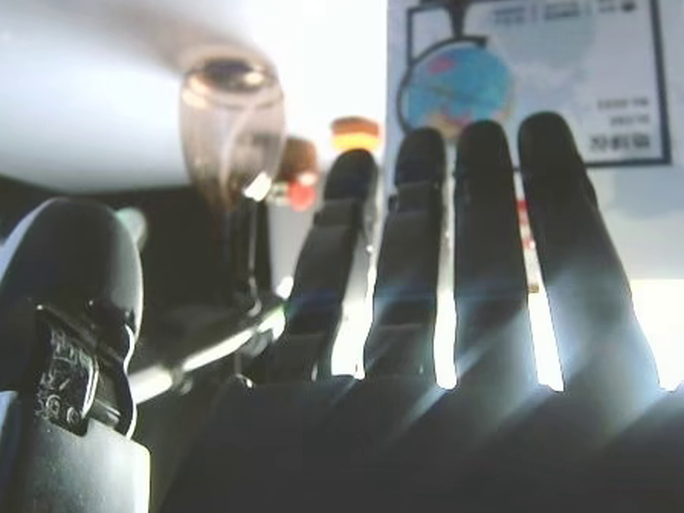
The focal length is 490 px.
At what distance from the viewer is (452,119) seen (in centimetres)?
25.0

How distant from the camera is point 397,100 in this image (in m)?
0.262

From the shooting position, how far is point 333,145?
47.8 centimetres

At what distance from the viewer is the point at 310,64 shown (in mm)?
360

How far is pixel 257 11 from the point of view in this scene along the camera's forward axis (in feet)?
0.988

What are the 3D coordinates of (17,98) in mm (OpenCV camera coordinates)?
(-309, -150, 460)

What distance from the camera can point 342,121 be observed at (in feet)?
1.449

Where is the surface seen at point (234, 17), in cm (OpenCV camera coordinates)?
(-6.8, -15.1, 31.1)

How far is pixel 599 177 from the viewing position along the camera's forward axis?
8.79 inches

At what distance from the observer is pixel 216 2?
0.297m

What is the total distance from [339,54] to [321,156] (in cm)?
19.6

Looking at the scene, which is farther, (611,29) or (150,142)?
(150,142)

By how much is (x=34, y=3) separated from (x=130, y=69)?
0.277 feet

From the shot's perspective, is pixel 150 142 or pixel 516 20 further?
pixel 150 142

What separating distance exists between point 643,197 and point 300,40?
0.750 feet

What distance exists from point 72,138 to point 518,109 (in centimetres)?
50.5

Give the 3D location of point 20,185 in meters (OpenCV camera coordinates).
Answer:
(-0.501, -0.111, 0.758)

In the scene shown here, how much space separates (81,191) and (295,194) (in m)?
0.473

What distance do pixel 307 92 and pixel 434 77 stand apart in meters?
0.167

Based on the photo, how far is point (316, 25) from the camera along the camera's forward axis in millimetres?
312
